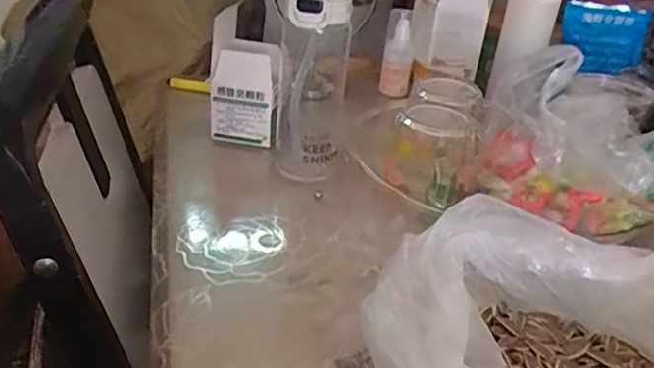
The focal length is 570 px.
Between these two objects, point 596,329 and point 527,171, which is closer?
point 596,329

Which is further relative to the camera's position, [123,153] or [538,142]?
[123,153]

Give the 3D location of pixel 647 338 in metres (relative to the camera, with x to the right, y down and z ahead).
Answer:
(0.207, 0.100, 0.378)

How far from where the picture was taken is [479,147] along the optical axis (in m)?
0.609

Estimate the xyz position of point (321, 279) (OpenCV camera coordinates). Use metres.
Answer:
(-0.005, 0.079, 0.473)

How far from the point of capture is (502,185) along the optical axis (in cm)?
58.8

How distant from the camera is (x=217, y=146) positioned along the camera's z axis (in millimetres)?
713

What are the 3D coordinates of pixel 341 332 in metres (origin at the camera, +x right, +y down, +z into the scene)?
(0.010, 0.108, 0.418)

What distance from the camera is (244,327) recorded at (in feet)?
1.363

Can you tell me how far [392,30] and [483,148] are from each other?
1.218ft

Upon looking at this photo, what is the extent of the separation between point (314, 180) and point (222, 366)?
0.965ft

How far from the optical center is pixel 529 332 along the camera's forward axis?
0.394 metres

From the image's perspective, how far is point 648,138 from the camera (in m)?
0.533

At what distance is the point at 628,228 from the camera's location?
0.543 meters

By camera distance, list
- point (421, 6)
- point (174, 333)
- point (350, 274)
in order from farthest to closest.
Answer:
point (421, 6) > point (350, 274) > point (174, 333)

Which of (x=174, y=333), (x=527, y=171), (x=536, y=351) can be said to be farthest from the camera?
(x=527, y=171)

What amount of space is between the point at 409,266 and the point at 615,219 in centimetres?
29.0

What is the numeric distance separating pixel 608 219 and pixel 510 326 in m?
0.204

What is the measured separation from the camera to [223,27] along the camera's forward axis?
0.672 m

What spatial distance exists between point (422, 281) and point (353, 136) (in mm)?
446

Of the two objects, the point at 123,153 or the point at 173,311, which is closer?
the point at 173,311

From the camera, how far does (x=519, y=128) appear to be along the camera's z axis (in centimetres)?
58.1

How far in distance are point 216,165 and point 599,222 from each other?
431mm
